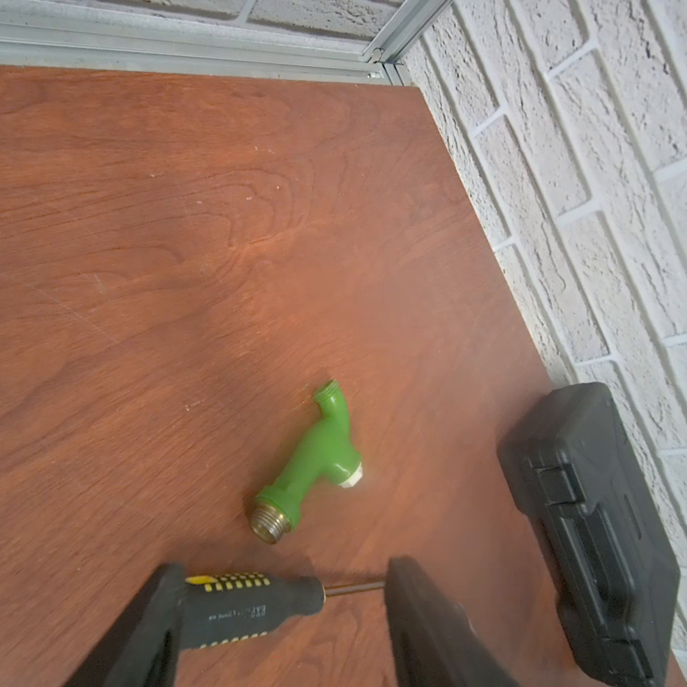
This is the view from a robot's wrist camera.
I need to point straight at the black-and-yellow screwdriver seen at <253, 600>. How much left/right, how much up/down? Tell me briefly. Approximately 1.8 centimetres to the left and 10.0 centimetres down.
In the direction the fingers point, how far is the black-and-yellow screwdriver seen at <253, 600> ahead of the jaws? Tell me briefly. Something like 5.5 centimetres.
